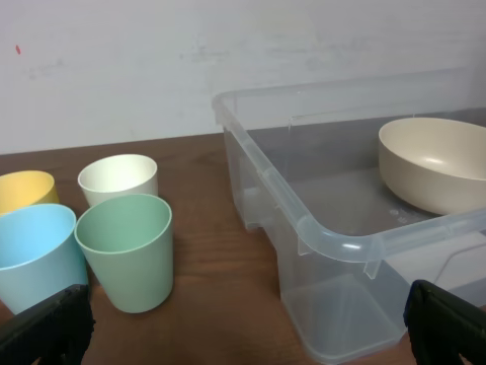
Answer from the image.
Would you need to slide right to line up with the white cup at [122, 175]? No.
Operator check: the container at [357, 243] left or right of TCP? Right.
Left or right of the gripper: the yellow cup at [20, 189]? Left.
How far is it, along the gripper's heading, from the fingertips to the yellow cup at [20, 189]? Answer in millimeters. Roughly 228 millimeters.
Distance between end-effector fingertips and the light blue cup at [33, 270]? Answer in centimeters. Roughly 20.7 centimeters.
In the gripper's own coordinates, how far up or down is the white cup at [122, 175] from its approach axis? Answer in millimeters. 81 millimeters down.
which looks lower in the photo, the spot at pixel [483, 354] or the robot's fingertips The spot at pixel [483, 354].
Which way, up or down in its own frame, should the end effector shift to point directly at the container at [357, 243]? Down.
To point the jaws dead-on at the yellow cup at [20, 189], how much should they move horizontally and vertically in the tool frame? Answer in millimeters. 228 millimeters left / 81 millimeters down.
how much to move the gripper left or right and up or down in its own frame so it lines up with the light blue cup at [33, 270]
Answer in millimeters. 150 millimeters left / 88 millimeters down.
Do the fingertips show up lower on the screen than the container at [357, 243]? Yes.
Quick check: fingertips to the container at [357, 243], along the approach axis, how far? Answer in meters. Roughly 0.063 meters.
